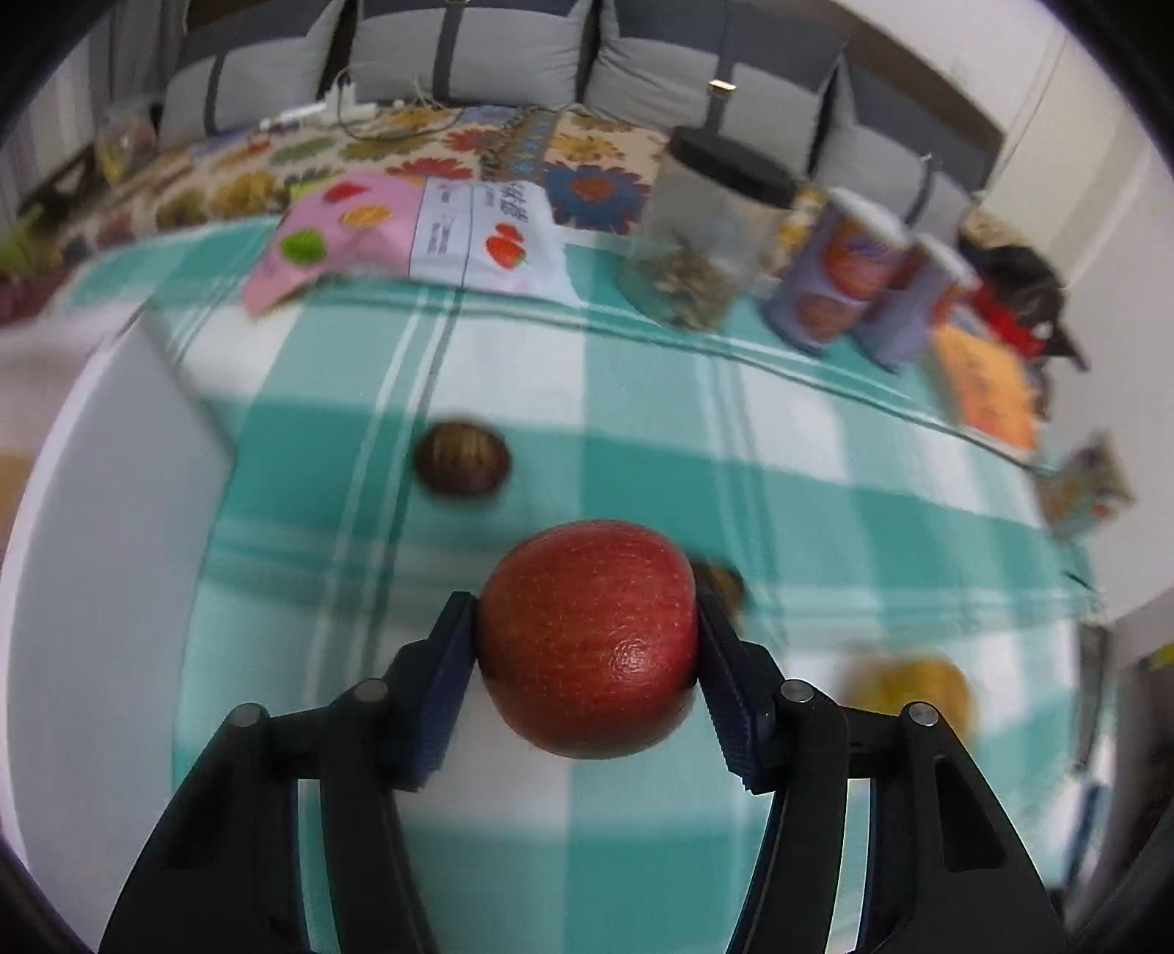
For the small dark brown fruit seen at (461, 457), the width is 43 millimeters.
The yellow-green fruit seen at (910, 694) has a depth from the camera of 139 millimeters.
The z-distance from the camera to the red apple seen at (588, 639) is 88 millimeters.
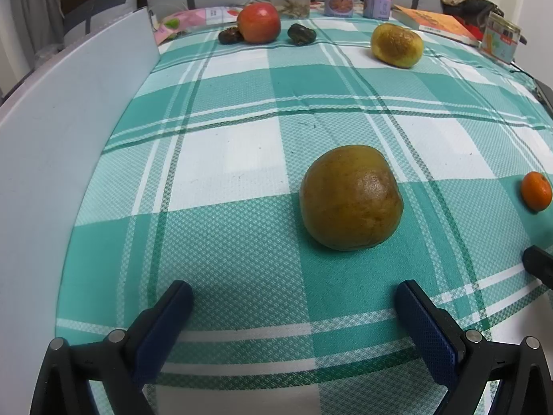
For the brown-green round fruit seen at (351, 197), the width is 44 millimeters.
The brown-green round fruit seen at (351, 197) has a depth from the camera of 92 millimeters.
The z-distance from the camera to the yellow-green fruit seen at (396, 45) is 217 millimeters.
